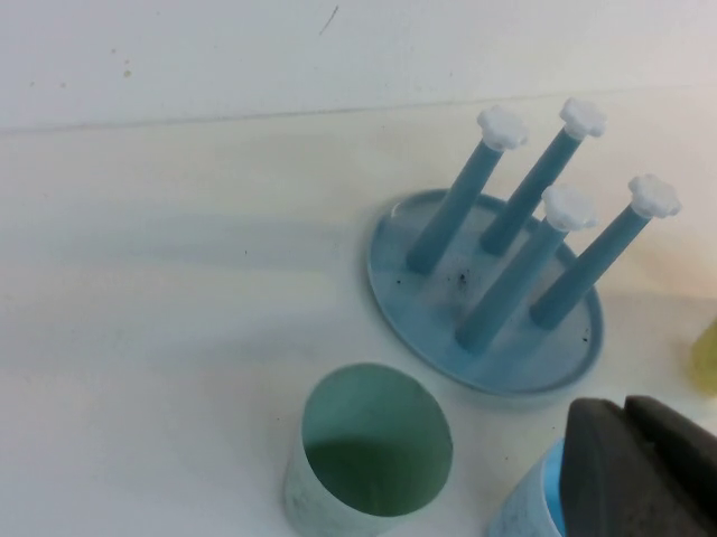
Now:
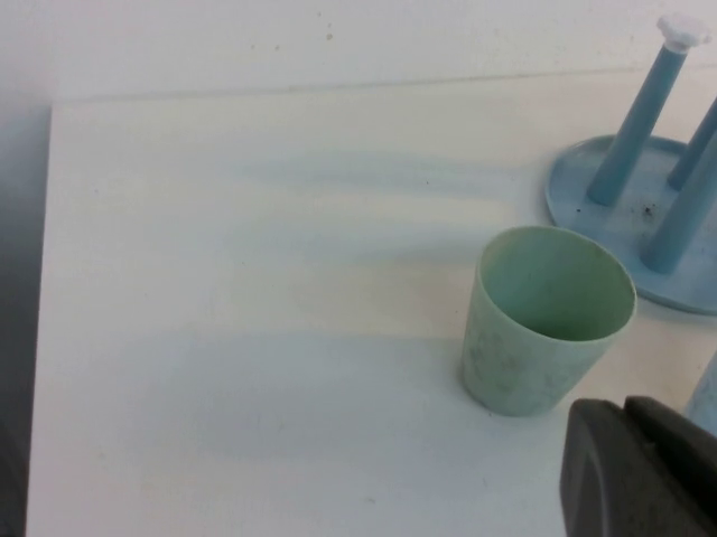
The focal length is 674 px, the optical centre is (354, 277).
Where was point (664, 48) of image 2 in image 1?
[482, 143]
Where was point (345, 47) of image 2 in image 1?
[149, 86]
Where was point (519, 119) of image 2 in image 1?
[341, 166]
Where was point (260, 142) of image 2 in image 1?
[48, 205]
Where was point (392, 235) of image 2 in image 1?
[209, 325]
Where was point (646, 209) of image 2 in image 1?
[461, 276]
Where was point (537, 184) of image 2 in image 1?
[359, 248]
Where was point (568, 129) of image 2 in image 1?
[389, 177]
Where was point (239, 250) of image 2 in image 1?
[24, 362]
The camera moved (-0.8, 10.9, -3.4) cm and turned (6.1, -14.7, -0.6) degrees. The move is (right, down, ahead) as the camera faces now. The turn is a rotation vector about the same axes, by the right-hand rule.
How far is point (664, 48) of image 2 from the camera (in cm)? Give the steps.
Same point in image 1: (482, 143)
Lens distortion: small
Without the rotation = (482, 143) rotated by (-6.1, 14.7, 0.6) degrees = (672, 211)
Parallax in y = 211 - 48 = 163 px
Pixels from centre = 211 - 277 = -66 px
Depth = (focal length · move down - pixels from centre · move ahead) / parallax = (674 · 10.9 - (-66) · (-3.4)) / 163 = (7346.6 - 224.4) / 163 = 7122.2 / 163 = 43.7 cm
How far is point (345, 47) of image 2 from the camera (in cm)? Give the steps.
Same point in image 1: (149, 86)
Lens distortion: small
Without the rotation = (149, 86) rotated by (-6.1, 14.7, 0.6) degrees = (332, 167)
Parallax in y = 167 - 47 = 120 px
Pixels from centre = 167 - 277 = -110 px
Depth = (focal length · move down - pixels from centre · move ahead) / parallax = (674 · 10.9 - (-110) · (-3.4)) / 120 = (7346.6 - 374) / 120 = 6972.6 / 120 = 58.1 cm
